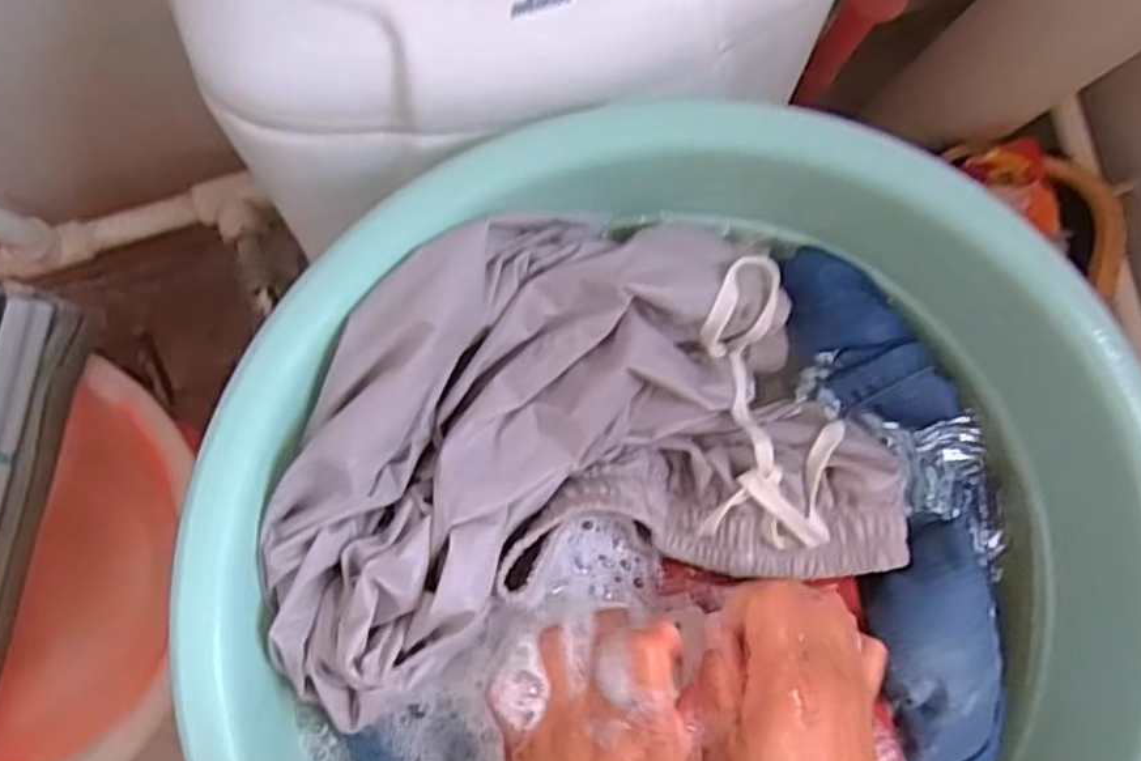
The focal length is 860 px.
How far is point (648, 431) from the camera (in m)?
0.388
